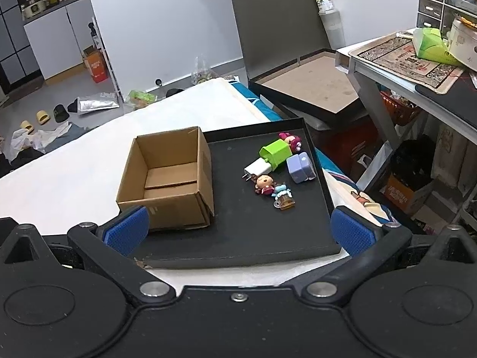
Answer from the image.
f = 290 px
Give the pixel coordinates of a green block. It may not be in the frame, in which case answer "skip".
(x=275, y=152)
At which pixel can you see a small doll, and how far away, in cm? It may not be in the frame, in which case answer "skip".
(x=264, y=184), 55 centimetres
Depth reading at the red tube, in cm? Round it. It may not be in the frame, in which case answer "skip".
skip
